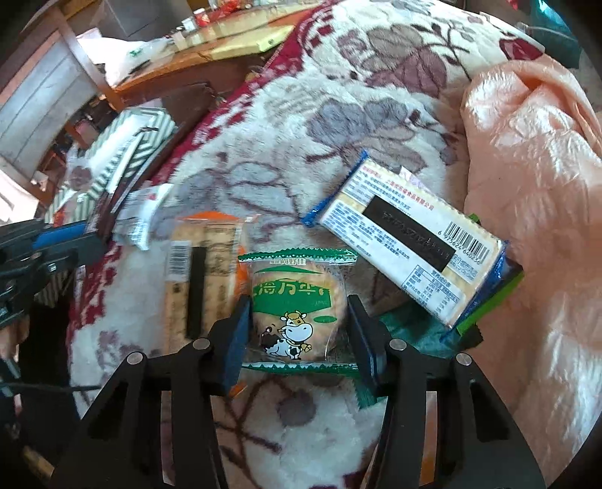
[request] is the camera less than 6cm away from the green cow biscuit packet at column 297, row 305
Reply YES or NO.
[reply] NO
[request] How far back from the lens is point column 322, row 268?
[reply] 11.5cm
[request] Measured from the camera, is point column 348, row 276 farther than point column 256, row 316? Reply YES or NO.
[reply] YES
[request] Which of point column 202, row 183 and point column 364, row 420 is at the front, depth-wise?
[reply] Point column 364, row 420
